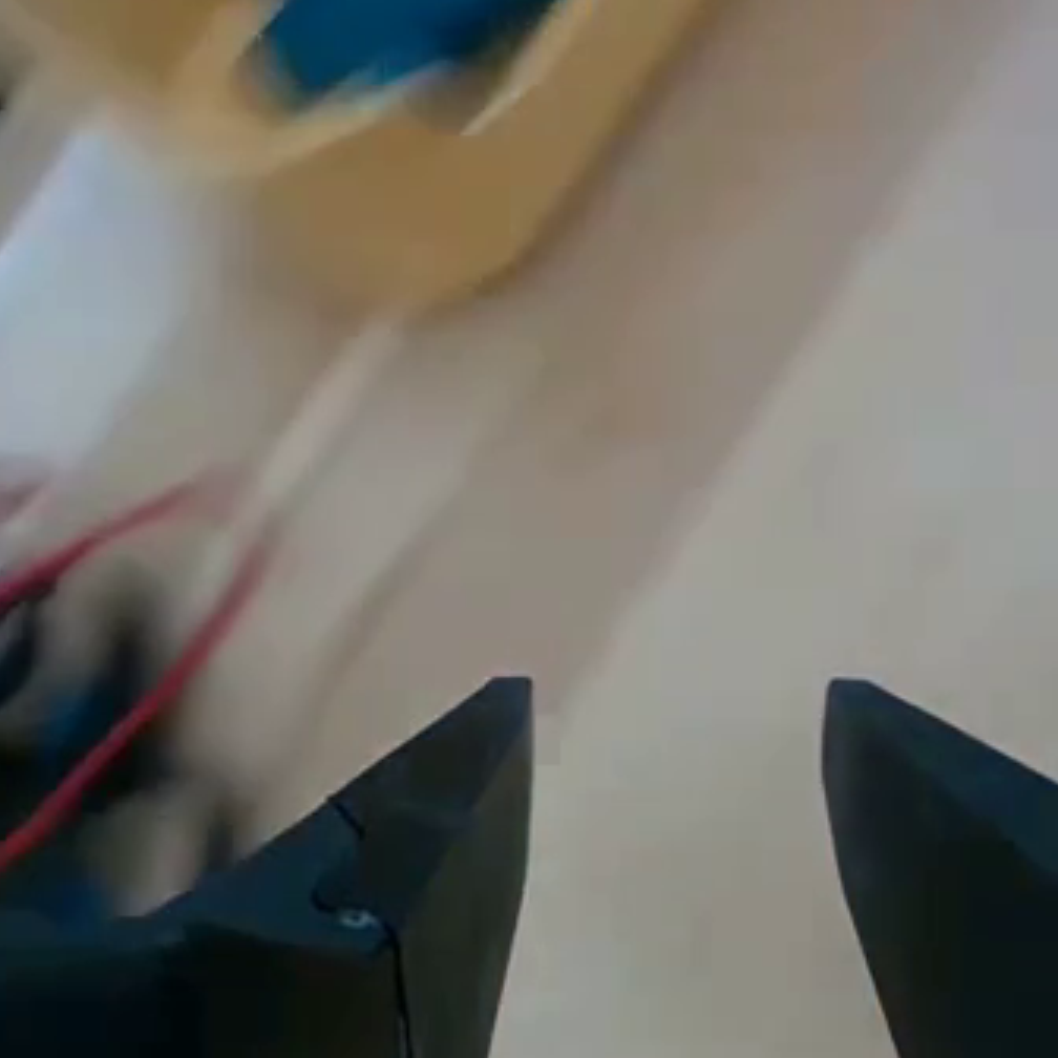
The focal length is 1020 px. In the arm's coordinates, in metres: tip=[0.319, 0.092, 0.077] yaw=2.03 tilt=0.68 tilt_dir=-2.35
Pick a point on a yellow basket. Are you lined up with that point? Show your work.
Yellow basket: at (410, 177)
Going straight down, the gripper lands at: (744, 792)
Error right in the picture ≈ -0.046 m
Error up in the picture ≈ 0.100 m
Picture right, in the arm's axes = (cos(yaw), sin(yaw)) = (cos(2.03), sin(2.03)) = (-0.443, 0.896)
Picture up, in the arm's axes = (-sin(yaw), cos(yaw)) = (-0.896, -0.443)
Move = error right · picture right + error up · picture up = -0.046 · (-0.443, 0.896) + 0.100 · (-0.896, -0.443) = (-0.069, -0.086) m
New position = tip + move = (0.319, 0.092) + (-0.069, -0.086) = (0.250, 0.006) m
Distance to move = √((-0.069)² + (-0.086)²) = 0.110 m
Lined up (within 0.02 m)? 0.110 ≥ 0.02, so no
